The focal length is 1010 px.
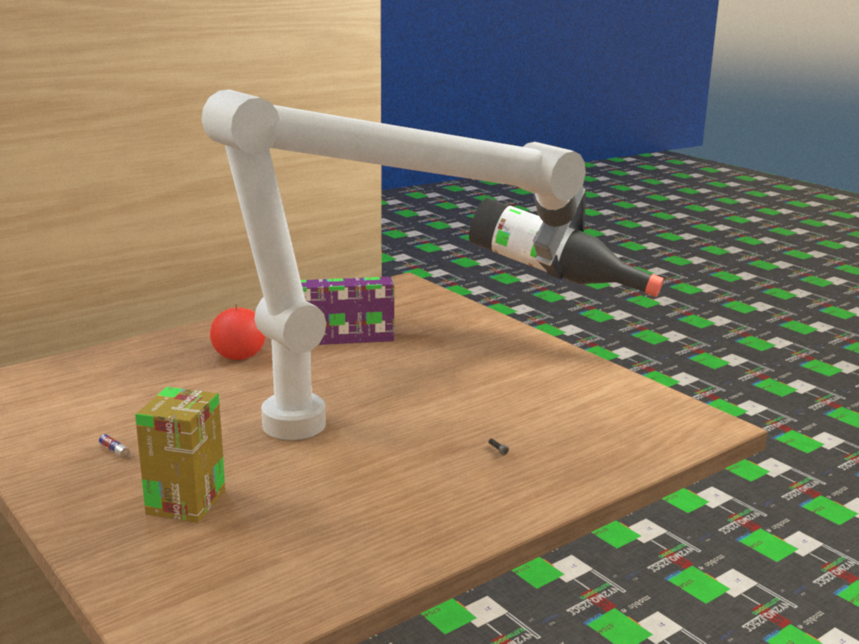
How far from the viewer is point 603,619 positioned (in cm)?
206.3

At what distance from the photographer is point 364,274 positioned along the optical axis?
6.476 ft

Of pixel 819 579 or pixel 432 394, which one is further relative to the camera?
pixel 819 579

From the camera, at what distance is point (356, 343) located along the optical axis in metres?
1.58

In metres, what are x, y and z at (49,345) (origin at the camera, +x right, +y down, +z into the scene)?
(-0.609, 0.037, 1.626)

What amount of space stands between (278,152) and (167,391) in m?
0.75

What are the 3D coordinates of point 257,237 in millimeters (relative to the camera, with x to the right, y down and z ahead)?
(-201, -99, 1182)

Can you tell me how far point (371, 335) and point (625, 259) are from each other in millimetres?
2858

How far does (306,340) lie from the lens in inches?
48.97

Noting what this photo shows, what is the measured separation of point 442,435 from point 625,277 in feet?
1.35

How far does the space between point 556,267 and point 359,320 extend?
31.6 centimetres

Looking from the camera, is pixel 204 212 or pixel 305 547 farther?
pixel 204 212

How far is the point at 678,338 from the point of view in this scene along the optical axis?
3469 mm

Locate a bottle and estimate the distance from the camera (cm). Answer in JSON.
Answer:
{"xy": [573, 252], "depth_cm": 152.3}

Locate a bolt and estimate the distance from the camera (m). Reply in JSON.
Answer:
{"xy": [499, 446], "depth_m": 1.258}

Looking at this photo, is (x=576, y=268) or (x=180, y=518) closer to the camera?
(x=180, y=518)

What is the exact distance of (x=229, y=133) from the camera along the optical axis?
1.10 metres

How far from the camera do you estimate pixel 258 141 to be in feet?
3.67

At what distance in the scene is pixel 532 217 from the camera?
156.1cm
